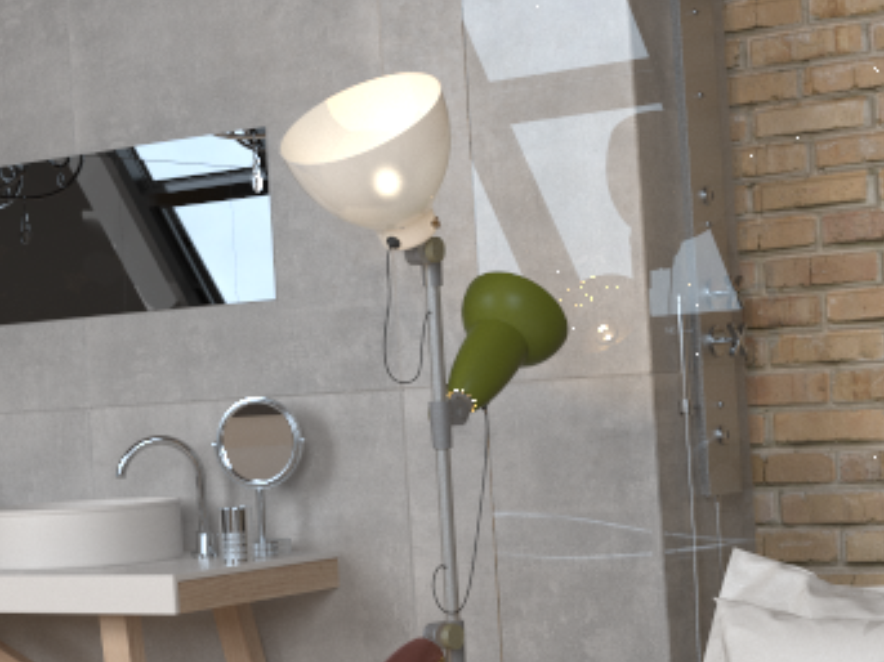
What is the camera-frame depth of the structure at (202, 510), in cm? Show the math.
Edges: (117, 460), (215, 559)
Actual size across the view ≈ 30.4 cm
Size in the image = √((215 - 117)² + (559 - 460)²) = 139 px
Focal length ≈ 2290 px
Depth = focal length · actual size / size in the image = 2290 · 30.4 / 139 = 500.8 cm
